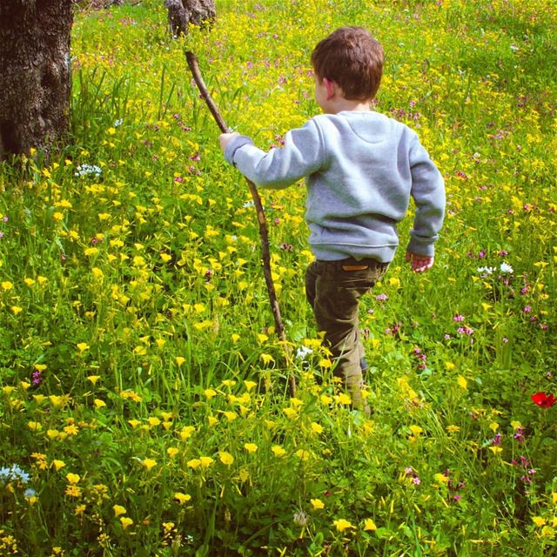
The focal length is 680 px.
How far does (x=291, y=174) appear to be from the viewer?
105 inches

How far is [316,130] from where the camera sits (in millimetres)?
2672

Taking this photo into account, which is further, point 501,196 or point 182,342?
point 501,196

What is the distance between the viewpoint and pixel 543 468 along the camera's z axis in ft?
9.41

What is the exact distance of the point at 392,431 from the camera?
2965 millimetres

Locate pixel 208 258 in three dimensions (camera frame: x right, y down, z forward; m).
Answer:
(-0.41, -0.11, 3.95)

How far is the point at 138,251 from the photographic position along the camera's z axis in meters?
3.75

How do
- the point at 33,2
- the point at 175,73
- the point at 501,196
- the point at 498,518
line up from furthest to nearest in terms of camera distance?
the point at 175,73, the point at 501,196, the point at 33,2, the point at 498,518

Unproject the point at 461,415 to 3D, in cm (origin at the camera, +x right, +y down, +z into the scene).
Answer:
(82, 61, 305)

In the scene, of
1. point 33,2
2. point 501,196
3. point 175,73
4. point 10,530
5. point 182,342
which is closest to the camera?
point 10,530

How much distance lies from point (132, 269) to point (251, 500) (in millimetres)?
1413

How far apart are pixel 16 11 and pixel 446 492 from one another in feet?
12.0

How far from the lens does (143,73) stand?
6.70 meters

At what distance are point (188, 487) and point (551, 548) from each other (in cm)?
135

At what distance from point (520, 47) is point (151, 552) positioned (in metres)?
9.00

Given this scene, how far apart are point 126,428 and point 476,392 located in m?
1.66

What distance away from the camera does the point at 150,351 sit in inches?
122

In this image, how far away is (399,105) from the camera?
6895 mm

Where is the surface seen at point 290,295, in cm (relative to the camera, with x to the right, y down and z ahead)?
(6, 9, 370)

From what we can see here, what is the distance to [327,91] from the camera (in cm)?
285

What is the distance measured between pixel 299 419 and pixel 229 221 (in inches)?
81.6

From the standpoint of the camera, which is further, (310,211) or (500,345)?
(500,345)

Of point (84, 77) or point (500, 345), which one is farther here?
point (84, 77)
